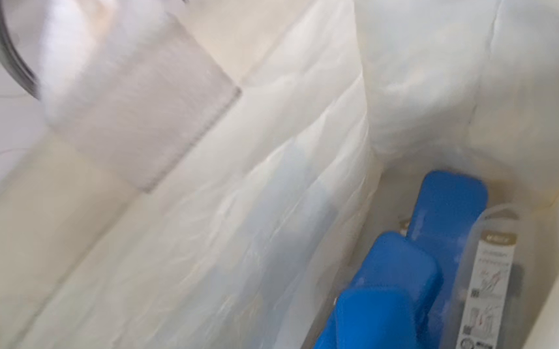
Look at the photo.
* **true distance the spot at pixel (507, 126) to the spot at pixel (295, 59):** 6 inches.
* **farther target (the spot at pixel (122, 250), the spot at pixel (89, 61)):** The spot at pixel (122, 250).
* **lens-to-spot at pixel (480, 274) distance:** 11 inches.
* **the spot at pixel (68, 194) compared to the spot at pixel (295, 59), nearer:** The spot at pixel (68, 194).
* **foreground pick, the spot at pixel (507, 126) vs the spot at pixel (125, 155):** The spot at pixel (125, 155).
* **the spot at pixel (89, 61) distance from the spot at pixel (480, 274):** 10 inches.
